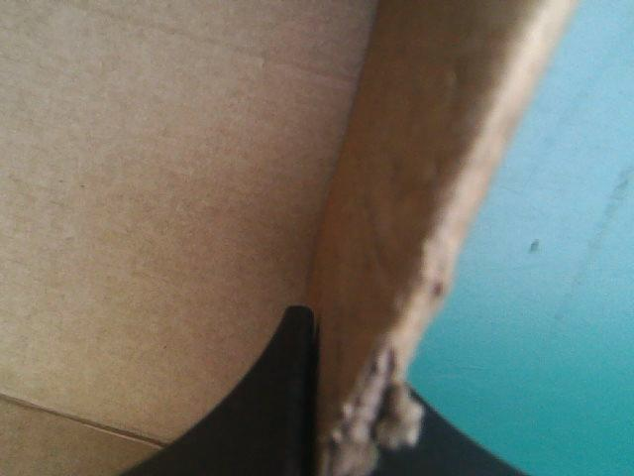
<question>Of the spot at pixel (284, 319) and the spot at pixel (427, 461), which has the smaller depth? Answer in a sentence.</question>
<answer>The spot at pixel (427, 461) is closest.</answer>
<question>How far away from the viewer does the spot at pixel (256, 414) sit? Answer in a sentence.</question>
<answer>It's about 7.4 cm away.</answer>
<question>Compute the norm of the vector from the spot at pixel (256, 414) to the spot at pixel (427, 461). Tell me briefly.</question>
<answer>~2.6 cm</answer>
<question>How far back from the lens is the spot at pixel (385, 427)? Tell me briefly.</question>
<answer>About 7.1 cm from the camera.</answer>
